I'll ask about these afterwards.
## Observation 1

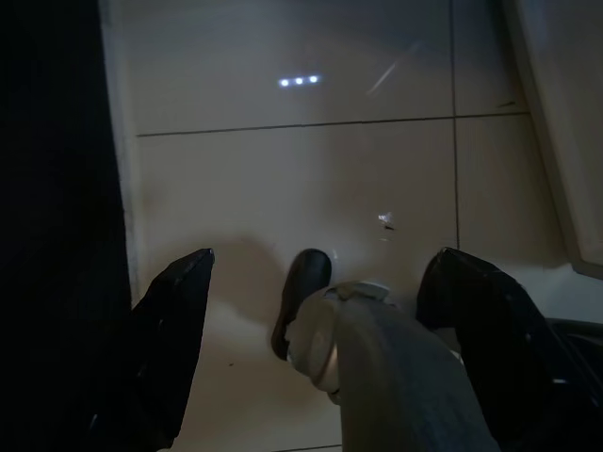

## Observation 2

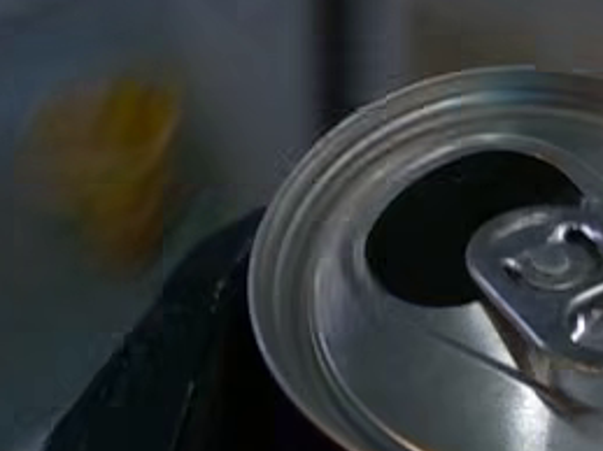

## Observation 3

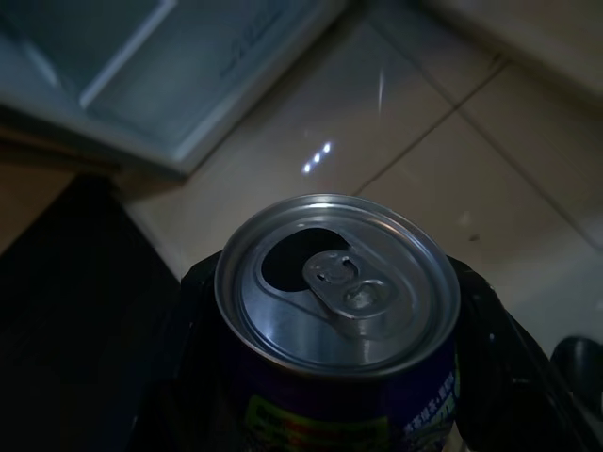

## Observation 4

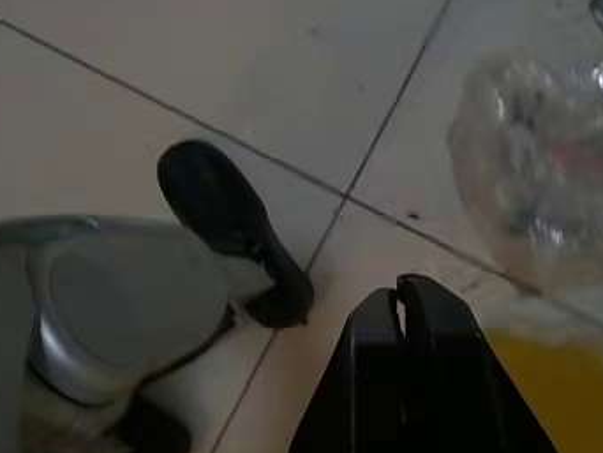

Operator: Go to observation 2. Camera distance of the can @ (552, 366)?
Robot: Approx. 70 mm
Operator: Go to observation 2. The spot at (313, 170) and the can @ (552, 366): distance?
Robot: Approx. 28 mm
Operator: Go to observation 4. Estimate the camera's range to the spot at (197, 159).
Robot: Approx. 616 mm
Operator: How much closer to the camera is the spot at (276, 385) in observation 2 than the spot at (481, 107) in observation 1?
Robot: 579 mm
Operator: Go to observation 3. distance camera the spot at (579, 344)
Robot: Approx. 580 mm
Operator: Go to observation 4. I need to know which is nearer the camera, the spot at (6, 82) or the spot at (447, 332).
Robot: The spot at (447, 332)
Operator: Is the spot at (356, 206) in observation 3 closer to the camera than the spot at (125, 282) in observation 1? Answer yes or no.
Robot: Yes
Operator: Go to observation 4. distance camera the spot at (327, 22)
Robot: Approx. 610 mm
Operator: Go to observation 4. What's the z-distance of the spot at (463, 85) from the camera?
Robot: Approx. 609 mm
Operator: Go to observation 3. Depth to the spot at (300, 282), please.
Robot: Approx. 76 mm
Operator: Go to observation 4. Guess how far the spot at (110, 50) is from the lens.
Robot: Approx. 628 mm
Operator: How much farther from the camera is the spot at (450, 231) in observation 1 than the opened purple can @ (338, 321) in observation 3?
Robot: 599 mm
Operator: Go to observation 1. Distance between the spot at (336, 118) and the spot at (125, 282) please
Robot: Approx. 446 mm
